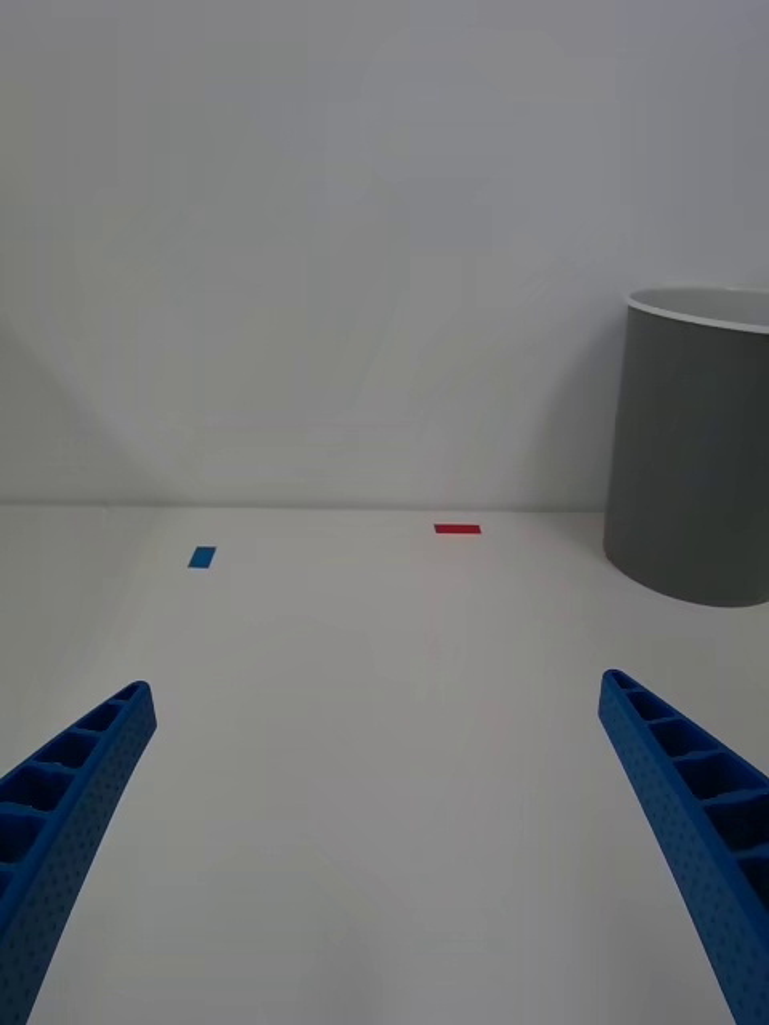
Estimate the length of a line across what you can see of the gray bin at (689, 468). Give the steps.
Actual size ≈ 28.5 cm
Edge pixels: (686, 289), (686, 599)
Size in the image = 599 - 289 = 310 px
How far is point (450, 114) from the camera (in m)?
0.51
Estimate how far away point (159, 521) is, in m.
0.62
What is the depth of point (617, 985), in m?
0.27
